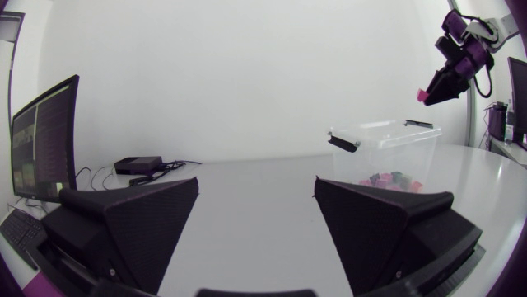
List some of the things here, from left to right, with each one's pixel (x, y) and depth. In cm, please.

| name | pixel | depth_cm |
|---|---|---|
| clear plastic storage box | [394, 155] | 27.9 |
| green block | [397, 176] | 30.4 |

